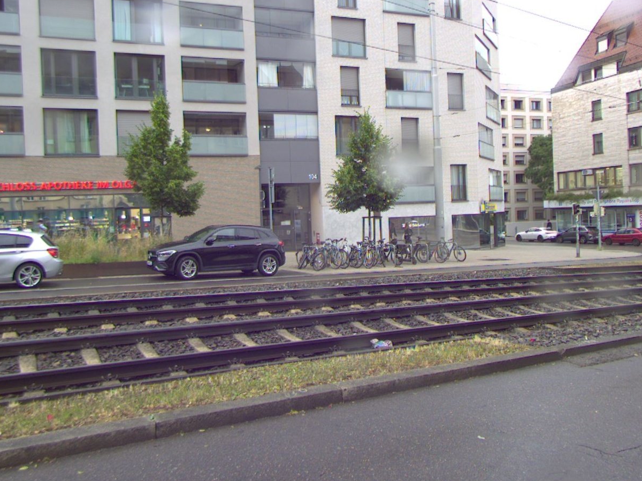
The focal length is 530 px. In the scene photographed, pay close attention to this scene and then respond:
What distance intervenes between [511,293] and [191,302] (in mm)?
7179

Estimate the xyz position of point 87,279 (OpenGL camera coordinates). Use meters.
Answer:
(-6.45, -1.02, -14.43)

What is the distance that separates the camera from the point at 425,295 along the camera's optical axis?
36.9 feet

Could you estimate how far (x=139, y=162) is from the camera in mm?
20396

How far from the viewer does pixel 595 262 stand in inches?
724

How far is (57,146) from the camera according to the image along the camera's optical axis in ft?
85.8

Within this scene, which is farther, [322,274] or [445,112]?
[445,112]

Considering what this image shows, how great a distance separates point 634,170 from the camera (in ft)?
160

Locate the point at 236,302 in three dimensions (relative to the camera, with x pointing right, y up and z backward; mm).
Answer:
(-1472, -1041, -9213)

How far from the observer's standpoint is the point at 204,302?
33.0 ft

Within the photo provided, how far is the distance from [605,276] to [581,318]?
7.18m

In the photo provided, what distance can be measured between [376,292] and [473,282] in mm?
4327

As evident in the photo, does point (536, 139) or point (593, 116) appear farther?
point (536, 139)

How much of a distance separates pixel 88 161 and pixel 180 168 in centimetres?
840

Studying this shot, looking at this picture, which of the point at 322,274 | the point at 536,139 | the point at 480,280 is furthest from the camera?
the point at 536,139

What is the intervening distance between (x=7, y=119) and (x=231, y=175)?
46.0ft

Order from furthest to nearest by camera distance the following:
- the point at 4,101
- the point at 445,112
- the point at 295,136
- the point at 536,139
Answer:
the point at 536,139
the point at 445,112
the point at 295,136
the point at 4,101

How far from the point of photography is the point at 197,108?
28.3m

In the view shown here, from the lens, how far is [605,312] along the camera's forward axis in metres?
9.25

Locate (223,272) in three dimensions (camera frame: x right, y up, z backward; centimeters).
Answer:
(-313, -98, -1693)

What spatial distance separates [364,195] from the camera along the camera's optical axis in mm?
23393

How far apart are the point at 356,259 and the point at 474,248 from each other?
40.2 feet
